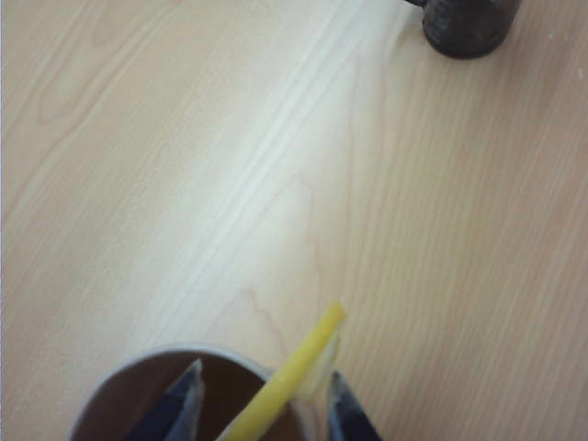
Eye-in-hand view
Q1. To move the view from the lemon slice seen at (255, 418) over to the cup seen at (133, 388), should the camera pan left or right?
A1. Left.

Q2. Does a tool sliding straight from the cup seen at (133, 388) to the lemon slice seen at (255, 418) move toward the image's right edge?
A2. Yes.

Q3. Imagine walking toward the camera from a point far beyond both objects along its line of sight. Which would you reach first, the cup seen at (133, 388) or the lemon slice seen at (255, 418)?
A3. The cup.

